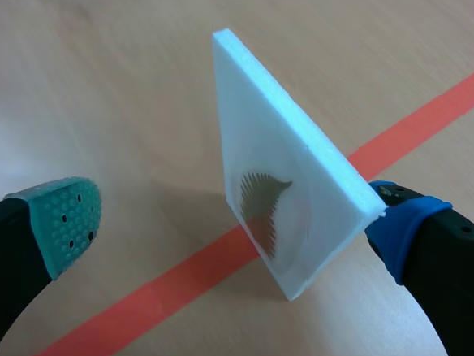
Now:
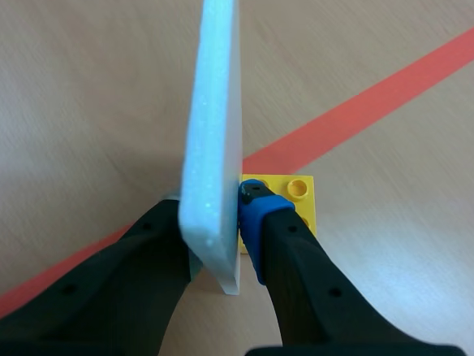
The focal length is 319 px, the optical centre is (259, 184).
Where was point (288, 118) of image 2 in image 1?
hidden
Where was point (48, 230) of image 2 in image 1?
[108, 268]
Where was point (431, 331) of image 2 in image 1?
out of view
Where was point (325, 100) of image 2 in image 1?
[351, 138]
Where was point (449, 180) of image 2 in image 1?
out of view
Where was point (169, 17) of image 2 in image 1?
[205, 71]
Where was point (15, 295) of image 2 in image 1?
[82, 326]
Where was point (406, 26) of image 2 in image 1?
[426, 61]
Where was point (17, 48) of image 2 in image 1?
[80, 109]
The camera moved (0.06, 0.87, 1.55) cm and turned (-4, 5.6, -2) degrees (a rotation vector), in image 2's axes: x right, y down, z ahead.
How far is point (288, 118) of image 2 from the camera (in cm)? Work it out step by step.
Same point in image 1: hidden, so can't triangulate
Estimated depth ≈ 18.6 cm
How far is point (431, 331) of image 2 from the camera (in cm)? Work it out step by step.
Same point in image 1: out of view, so can't triangulate
Estimated depth ≈ 15.2 cm
